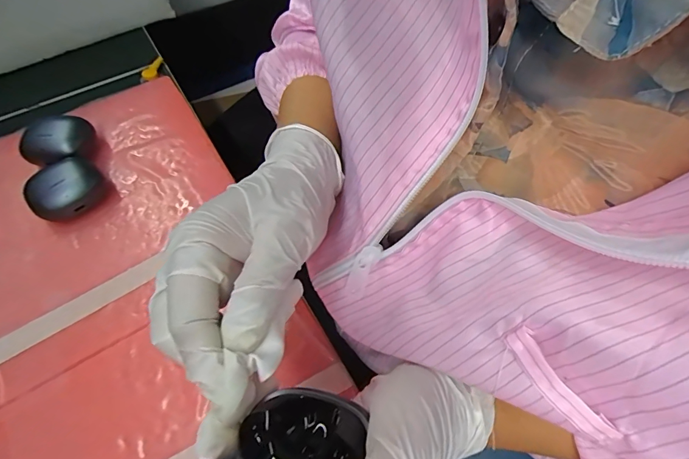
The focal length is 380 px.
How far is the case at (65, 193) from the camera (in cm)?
32.6
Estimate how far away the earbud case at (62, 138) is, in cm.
34.9
